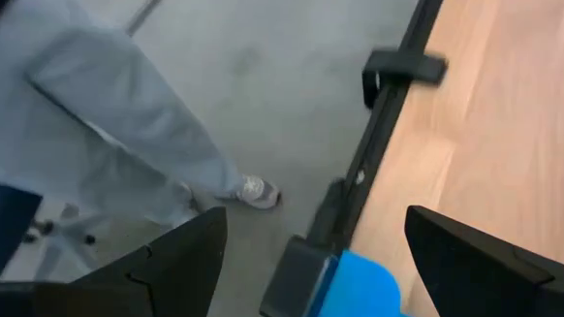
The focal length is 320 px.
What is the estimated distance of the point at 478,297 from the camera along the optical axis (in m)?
0.071

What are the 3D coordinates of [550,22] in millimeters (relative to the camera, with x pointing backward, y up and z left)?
(-240, 104, -207)

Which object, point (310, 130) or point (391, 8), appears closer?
point (310, 130)

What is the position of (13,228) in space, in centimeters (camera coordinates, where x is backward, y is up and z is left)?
(-73.5, -16.5, 63.4)

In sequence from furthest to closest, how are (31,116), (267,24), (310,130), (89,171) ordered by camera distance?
1. (267,24)
2. (310,130)
3. (89,171)
4. (31,116)

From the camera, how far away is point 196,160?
869 mm

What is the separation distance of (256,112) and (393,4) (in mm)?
750

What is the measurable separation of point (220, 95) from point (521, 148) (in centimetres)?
125.8

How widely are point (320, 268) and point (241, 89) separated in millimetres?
1250

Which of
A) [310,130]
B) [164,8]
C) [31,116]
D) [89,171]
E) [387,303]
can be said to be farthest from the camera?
[164,8]

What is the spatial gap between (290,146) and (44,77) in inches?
30.15

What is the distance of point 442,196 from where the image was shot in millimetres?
206

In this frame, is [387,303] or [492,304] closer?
[492,304]

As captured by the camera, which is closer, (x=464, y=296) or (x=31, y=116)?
(x=464, y=296)

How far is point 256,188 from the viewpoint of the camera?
3.387ft

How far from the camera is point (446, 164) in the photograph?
21.4 cm

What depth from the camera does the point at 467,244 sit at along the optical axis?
7.4 cm

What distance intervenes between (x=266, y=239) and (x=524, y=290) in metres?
1.009

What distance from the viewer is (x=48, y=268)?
3.953 ft

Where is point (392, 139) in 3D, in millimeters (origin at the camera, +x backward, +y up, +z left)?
(-233, 14, -83)

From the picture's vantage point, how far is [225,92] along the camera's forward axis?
1.362 m

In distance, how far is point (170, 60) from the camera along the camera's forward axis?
155.3 centimetres

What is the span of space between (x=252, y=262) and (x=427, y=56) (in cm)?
90.0
